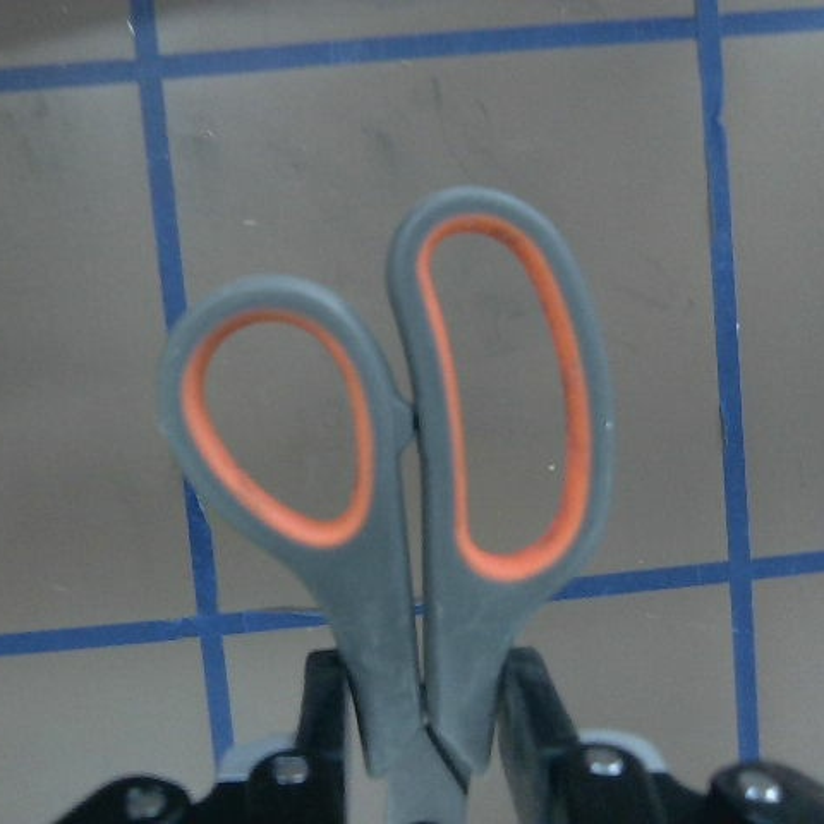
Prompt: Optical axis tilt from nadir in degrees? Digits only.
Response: 7

